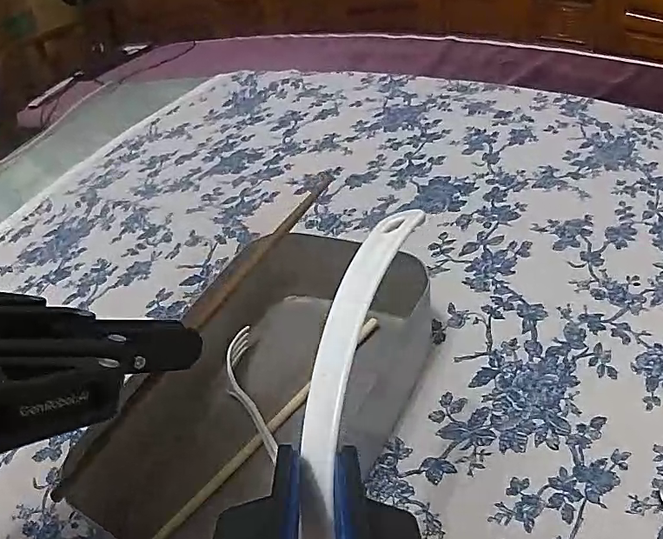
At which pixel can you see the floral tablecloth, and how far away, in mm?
[624,269], 341 mm

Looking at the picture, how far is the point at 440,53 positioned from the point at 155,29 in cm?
115.1

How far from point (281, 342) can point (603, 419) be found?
0.659 feet

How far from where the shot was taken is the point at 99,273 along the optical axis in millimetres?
447

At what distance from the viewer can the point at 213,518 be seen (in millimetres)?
248

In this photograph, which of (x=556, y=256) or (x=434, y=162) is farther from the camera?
(x=434, y=162)

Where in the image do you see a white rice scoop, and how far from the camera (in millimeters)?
(346, 321), 140 millimeters

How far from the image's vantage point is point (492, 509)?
0.758 feet

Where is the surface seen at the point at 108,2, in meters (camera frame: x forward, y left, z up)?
(1.716, 0.820, 1.032)

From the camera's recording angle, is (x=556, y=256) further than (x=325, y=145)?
No

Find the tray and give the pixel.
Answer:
(407, 286)

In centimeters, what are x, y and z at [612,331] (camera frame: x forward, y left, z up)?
(29.9, -17.5, -3.4)

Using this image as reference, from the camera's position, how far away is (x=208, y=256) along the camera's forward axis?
431 mm

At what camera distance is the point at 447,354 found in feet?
1.024

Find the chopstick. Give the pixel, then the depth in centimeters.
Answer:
(255, 254), 33.7 centimeters

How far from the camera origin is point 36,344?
153mm

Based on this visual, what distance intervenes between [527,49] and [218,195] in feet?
2.826

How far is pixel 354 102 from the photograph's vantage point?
64.0 centimetres

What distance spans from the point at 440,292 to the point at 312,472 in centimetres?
25.4

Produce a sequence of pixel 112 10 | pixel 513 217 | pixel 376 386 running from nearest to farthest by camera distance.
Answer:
pixel 376 386 → pixel 513 217 → pixel 112 10

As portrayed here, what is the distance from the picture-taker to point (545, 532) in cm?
21.6
